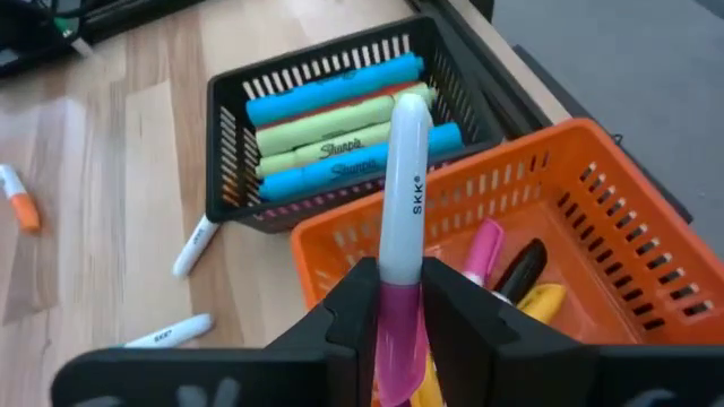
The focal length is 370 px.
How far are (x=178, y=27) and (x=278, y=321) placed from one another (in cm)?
32.5

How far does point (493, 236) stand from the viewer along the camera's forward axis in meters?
0.183

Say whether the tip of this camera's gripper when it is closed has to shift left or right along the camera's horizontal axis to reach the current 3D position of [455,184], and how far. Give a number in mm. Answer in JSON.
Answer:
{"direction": "right", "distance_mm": 35}

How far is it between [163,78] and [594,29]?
1.570 m

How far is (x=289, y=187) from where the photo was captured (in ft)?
0.693

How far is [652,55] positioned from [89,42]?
1.609 metres

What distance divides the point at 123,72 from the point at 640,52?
158.4 cm

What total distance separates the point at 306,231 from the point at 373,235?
3.9 cm

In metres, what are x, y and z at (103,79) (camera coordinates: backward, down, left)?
(-0.350, -0.120, 0.249)

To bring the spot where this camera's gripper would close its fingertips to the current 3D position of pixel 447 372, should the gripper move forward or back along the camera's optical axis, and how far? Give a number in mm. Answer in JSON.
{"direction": "back", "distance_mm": 27}

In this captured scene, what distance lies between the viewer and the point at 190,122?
0.301 meters

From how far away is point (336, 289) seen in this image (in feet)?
0.268

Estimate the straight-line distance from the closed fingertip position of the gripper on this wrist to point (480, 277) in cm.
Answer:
8.5

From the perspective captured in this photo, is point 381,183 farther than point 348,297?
Yes

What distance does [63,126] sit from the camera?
32.8cm

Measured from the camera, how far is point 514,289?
0.577 ft

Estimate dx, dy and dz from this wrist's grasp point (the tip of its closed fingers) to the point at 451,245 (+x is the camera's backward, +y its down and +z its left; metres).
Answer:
(-0.102, 0.005, -0.040)

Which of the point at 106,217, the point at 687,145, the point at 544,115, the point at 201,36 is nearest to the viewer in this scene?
the point at 544,115

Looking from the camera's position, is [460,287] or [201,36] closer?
[460,287]

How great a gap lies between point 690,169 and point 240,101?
1328 mm

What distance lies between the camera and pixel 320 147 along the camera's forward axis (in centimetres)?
23.9

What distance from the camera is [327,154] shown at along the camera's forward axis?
23.7 cm

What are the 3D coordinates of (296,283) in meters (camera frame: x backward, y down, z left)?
(-0.219, 0.047, 0.039)

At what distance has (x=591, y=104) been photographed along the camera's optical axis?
4.020 feet

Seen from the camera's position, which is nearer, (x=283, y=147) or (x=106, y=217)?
(x=283, y=147)

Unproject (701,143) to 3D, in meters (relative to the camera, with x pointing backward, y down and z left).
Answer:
(-1.100, -0.186, -1.021)

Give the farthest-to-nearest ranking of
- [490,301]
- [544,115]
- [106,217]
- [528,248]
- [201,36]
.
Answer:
[201,36] → [106,217] → [544,115] → [528,248] → [490,301]
